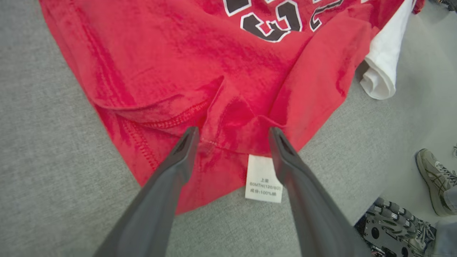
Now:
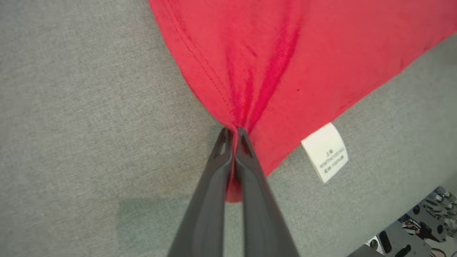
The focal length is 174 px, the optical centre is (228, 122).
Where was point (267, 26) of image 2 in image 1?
[123, 13]
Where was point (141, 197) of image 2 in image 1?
out of view
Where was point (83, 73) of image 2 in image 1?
out of view
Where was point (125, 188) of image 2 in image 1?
out of view
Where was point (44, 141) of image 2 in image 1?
out of view
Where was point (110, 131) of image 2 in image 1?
out of view
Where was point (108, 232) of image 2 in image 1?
out of view
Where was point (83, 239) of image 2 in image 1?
out of view
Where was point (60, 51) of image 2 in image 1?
out of view
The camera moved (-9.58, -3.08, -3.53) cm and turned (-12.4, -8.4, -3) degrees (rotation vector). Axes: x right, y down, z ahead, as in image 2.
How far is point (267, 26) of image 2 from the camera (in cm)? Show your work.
Match in image 1: (123, 13)
Lens distortion: small
With the camera's turn undone = (123, 13) rotated by (12.4, 8.4, 3) degrees = (147, -42)
Disparity in x = 147 - 267 = -120 px
Pixels from centre = 147 - 228 = -81 px
Depth = (focal length * move right - pixels from centre * move ahead) / disparity = (174 * (-9.58) - (-81) * (-3.53)) / (-120) = (-1666.92 - 285.93) / (-120) = -1952.85 / (-120) = 16.3 cm
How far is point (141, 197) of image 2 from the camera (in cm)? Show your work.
Match in image 1: out of view, so can't triangulate
Estimated depth ≈ 13.9 cm
